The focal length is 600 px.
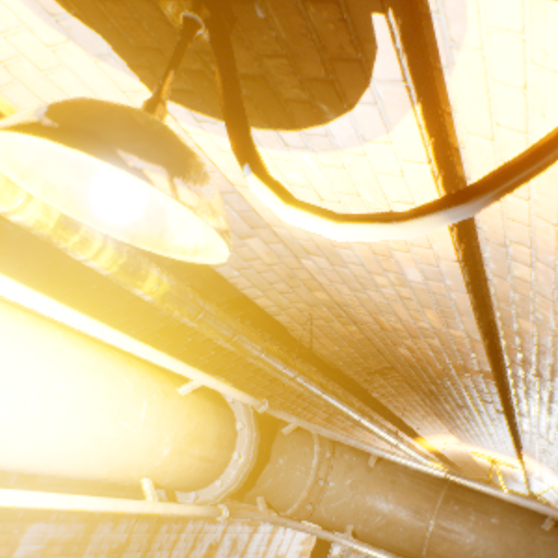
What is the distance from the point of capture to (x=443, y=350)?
338cm

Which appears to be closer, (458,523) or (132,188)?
(132,188)

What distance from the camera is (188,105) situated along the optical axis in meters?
1.81

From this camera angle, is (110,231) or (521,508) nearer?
(110,231)

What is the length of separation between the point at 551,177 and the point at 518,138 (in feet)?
0.47

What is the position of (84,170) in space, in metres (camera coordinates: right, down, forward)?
(-0.41, -0.22, 1.37)

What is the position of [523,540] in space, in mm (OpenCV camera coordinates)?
(1200, 1282, 2684)

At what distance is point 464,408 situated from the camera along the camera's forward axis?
5.02 metres

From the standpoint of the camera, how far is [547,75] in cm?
122

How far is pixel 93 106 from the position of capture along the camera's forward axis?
1.09 meters

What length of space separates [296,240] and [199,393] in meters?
0.75

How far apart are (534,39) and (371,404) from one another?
5.44 meters

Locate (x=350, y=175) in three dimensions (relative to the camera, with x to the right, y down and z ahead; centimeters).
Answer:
(22, -29, 183)

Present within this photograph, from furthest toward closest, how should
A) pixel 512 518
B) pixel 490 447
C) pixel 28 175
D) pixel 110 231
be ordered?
pixel 490 447 > pixel 512 518 > pixel 110 231 > pixel 28 175

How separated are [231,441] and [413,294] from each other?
3.39 ft

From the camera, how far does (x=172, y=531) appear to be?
219 inches

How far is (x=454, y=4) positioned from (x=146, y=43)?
30.4 inches

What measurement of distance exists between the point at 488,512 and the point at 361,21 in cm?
247

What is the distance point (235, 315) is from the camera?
12.5 feet

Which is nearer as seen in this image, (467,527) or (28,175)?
(28,175)

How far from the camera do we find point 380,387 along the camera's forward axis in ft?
18.5

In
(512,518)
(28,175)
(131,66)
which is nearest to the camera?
(28,175)

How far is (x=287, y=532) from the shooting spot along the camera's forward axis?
7.96 metres
